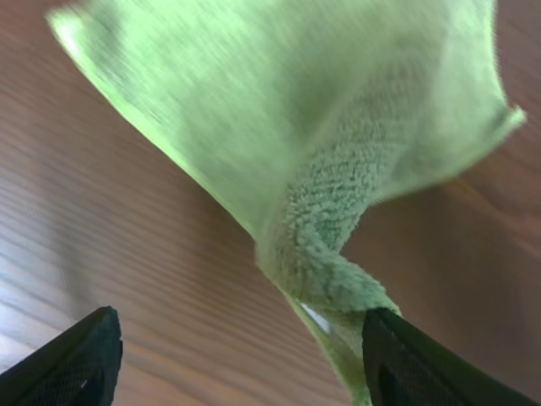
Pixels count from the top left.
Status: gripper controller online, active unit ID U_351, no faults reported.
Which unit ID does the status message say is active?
The active unit ID is U_351.
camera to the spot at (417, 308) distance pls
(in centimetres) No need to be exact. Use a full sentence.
The camera is separated from the spot at (417, 308) by 24 cm.
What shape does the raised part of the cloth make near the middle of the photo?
It bunches up into a thick, curving ridge.
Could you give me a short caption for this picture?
A gripper reaches over a rumpled green cloth on a brown wood-grain surface.
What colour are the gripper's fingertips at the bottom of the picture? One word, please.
Black
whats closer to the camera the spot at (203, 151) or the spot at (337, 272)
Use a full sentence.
Between the spot at (203, 151) and the spot at (337, 272), the one closer to the camera is the spot at (337, 272).
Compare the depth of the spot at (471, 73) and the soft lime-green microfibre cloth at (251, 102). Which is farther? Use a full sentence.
Of the pair the spot at (471, 73) and the soft lime-green microfibre cloth at (251, 102), the one farther out is the spot at (471, 73).
